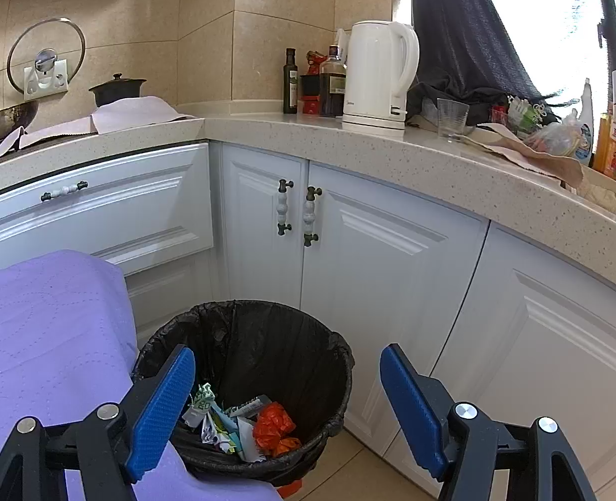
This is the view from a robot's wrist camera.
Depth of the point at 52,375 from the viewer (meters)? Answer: 0.201
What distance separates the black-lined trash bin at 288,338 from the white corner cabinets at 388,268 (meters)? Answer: 0.196
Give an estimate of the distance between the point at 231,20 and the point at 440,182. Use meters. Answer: 0.842
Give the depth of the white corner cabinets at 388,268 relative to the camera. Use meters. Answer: 0.494
